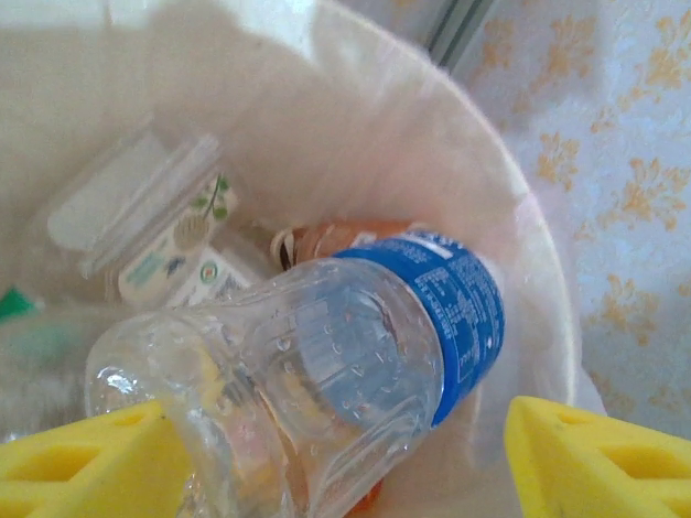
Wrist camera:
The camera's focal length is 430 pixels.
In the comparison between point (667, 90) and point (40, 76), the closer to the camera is point (40, 76).
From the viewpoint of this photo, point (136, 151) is 224 mm away.
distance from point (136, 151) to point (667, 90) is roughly 342 mm
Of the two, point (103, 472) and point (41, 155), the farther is point (41, 155).
